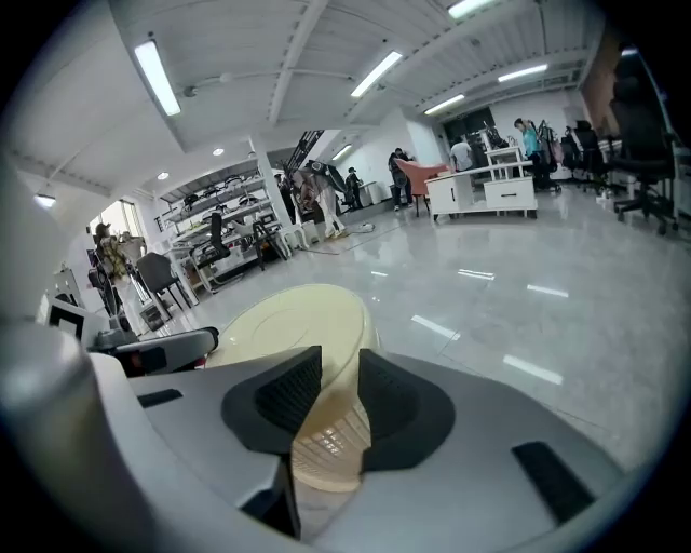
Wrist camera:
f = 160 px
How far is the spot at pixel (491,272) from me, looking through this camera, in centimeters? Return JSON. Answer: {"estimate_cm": 51.6}
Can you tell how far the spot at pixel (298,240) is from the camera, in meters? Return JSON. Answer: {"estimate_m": 2.701}
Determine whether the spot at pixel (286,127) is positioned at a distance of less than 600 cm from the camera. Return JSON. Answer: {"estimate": true}
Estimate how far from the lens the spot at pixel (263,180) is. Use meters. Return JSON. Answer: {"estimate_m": 2.656}
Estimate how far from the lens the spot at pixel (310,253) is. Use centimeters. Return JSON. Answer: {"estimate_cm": 207.3}
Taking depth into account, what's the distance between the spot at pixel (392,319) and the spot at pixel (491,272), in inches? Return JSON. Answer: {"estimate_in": 18.0}
